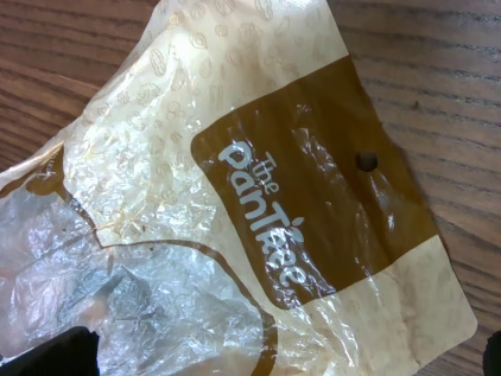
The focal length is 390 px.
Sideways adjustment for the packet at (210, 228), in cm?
left: 3.3
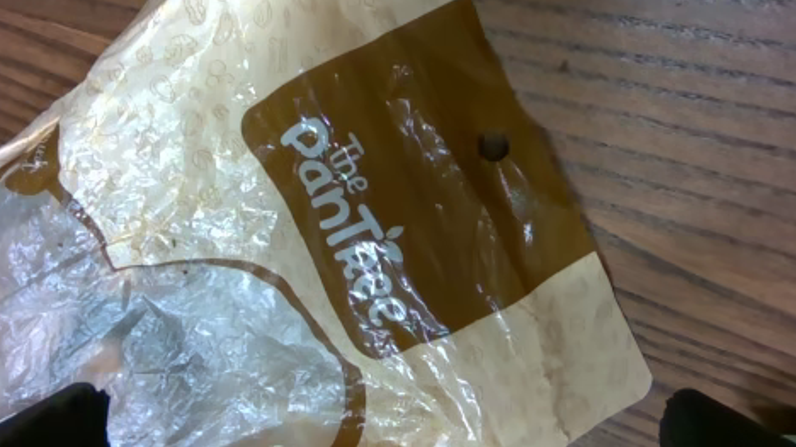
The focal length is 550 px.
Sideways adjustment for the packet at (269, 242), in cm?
left: 3.3
